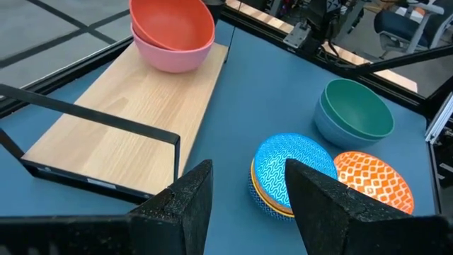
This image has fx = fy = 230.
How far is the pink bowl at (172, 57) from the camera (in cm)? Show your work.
Physical span ≈ 11.8 cm
Opposite edges: (136, 45), (205, 58)
Span in the image = √((205 - 136)² + (58 - 45)²) = 70 px
Depth = focal length × physical span / span in the image = 230 × 11.8 / 70 = 38.8 cm
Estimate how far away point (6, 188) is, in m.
0.302
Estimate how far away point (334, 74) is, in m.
0.724
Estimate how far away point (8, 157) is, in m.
0.328
